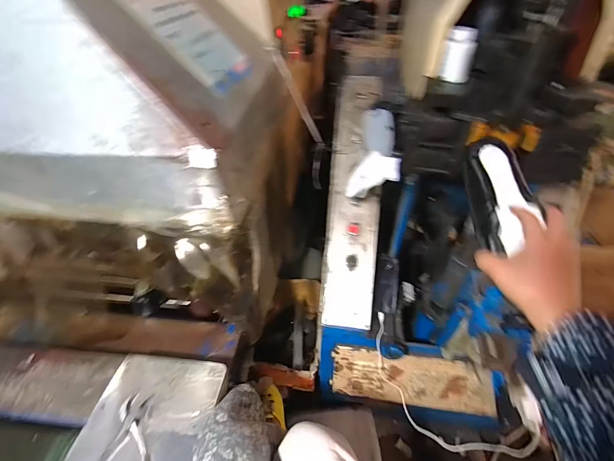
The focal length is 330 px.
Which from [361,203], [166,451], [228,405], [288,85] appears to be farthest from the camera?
[361,203]

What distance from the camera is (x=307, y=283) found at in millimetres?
1358

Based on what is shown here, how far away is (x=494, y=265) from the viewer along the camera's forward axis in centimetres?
46.4

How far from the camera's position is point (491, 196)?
0.503 metres

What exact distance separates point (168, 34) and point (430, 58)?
1.609 ft

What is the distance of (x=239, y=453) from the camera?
50.4 centimetres

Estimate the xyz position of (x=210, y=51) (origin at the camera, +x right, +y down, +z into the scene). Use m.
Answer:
(-0.173, -0.321, 0.584)

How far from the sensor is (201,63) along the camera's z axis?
0.560m

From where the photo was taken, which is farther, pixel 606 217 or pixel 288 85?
pixel 606 217

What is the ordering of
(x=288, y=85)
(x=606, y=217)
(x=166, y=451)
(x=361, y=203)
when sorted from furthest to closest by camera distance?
(x=606, y=217) > (x=361, y=203) > (x=288, y=85) > (x=166, y=451)

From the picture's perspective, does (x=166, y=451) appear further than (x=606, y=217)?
No

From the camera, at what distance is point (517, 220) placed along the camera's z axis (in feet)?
1.531

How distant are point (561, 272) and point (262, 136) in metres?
0.596

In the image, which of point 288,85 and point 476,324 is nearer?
point 476,324

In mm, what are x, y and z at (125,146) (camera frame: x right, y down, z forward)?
(-274, -126, 490)

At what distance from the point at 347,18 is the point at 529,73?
1563 millimetres

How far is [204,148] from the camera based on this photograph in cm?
48.2

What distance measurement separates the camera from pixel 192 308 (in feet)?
2.765

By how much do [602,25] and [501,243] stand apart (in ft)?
1.499

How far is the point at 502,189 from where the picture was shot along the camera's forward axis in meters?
0.499

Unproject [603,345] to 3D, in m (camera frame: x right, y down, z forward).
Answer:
(0.315, 0.123, 0.346)

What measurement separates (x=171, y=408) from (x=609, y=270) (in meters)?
1.285

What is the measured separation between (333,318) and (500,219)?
0.523 meters
